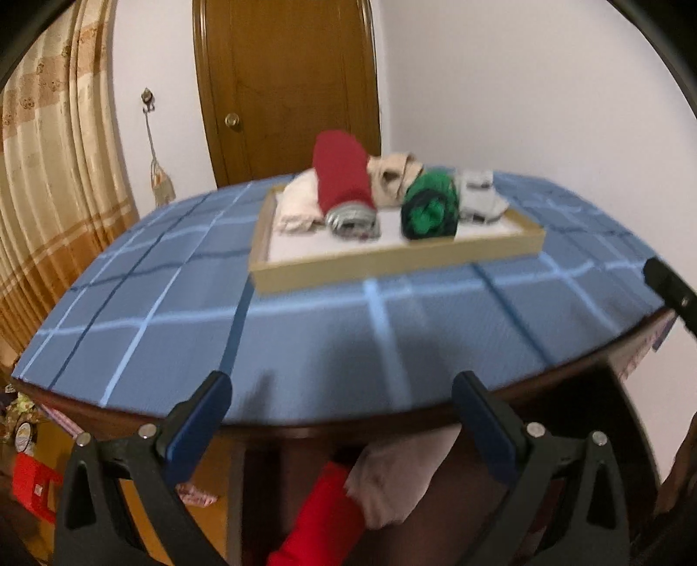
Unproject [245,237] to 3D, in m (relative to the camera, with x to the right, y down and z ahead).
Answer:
(-0.115, -0.073, 0.302)

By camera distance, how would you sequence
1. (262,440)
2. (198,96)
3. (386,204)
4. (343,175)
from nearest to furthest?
1. (262,440)
2. (343,175)
3. (386,204)
4. (198,96)

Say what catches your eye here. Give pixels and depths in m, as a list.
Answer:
- shallow drawer (392, 264): 0.219 m
- whole blue checked tablecloth (305, 340): 0.171 m
- red roll (344, 179): 0.255 m

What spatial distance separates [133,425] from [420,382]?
0.187 m

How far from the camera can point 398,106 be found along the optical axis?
106.5 centimetres

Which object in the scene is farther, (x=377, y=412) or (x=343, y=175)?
(x=343, y=175)

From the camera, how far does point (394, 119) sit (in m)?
1.146

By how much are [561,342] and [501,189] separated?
404mm

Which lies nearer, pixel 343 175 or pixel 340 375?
pixel 340 375

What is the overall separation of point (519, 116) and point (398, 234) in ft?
2.537

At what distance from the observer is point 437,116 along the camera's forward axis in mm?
883

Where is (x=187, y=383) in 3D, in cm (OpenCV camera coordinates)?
(-9.8, 5.5, 14.4)

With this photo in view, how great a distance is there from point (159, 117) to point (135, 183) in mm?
317

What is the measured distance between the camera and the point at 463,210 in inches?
10.95

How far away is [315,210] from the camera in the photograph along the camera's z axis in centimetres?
28.5

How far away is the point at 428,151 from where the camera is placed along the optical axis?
103.3cm

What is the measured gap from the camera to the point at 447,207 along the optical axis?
24.0 centimetres

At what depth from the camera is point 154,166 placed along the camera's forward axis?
2.799 feet
